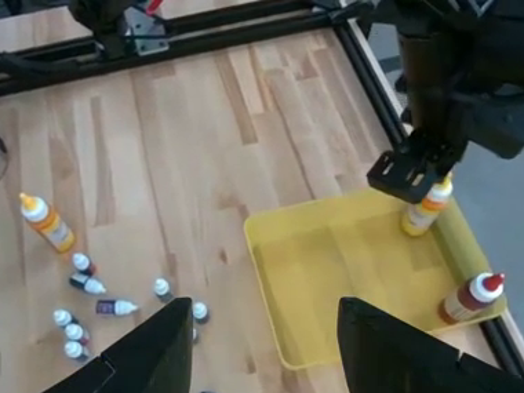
Operator: Identify whether the red-tipped bottle is left or right of the gripper in the image.
Robot: right
Operator: Tell me whether the jaws would still fall short of the red-tipped bottle once pushed 0.2m along their axis.
Robot: yep
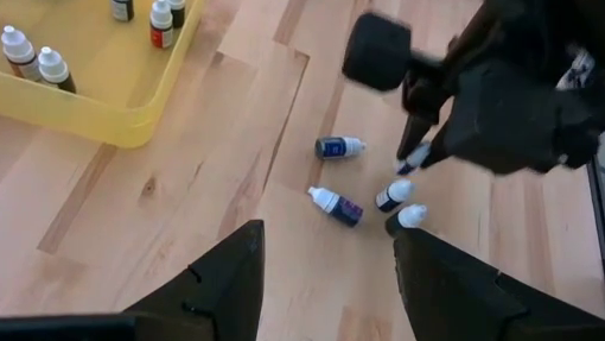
Operator: Identify whether the yellow tray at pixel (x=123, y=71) is left or right of the gripper in the image.
Robot: left
Operator: Tell me whether the jaws would still fall short of the yellow tray once pushed 0.1m along their axis.
Robot: yep
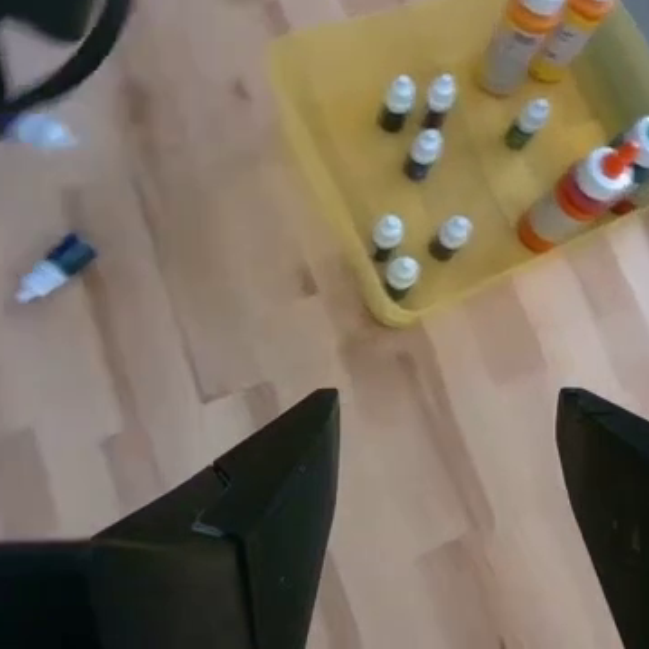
Operator: Identify whether the dark food coloring bottle at pixel (x=402, y=91) is left or right of the gripper in the image.
Robot: left
Operator: Tell me whether the jaws would still fall short of the cap at pixel (x=442, y=89) once pushed 0.2m along their axis.
Robot: yep
